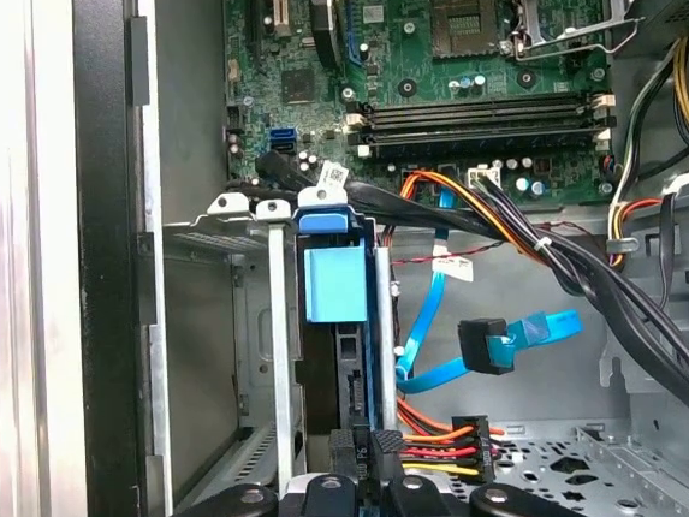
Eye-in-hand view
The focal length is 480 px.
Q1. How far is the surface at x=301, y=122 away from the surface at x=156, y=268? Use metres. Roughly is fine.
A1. approx. 0.18 metres

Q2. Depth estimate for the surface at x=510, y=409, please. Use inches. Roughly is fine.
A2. approx. 12 inches

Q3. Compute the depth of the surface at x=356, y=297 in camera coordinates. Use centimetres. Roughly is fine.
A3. approx. 17 centimetres

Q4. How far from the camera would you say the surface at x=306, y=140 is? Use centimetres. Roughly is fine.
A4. approx. 31 centimetres

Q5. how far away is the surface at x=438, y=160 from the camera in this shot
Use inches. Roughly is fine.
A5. approx. 12 inches

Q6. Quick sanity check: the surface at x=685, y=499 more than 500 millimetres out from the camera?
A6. no

